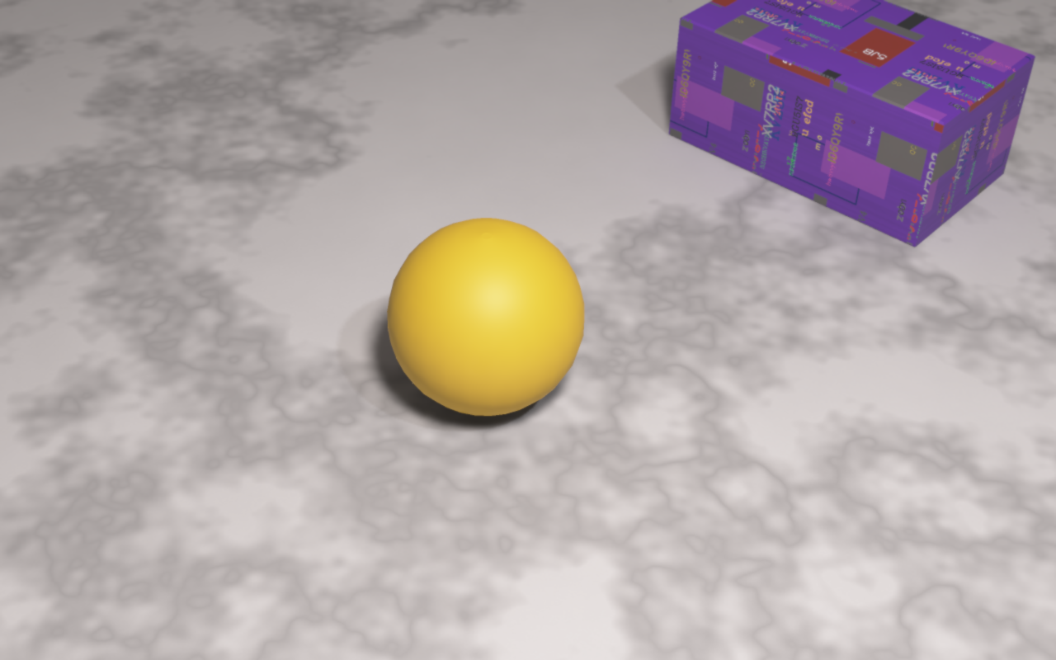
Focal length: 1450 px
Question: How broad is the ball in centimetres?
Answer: 6 cm

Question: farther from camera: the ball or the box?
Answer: The box

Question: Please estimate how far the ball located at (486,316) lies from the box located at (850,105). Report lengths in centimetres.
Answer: 20 cm

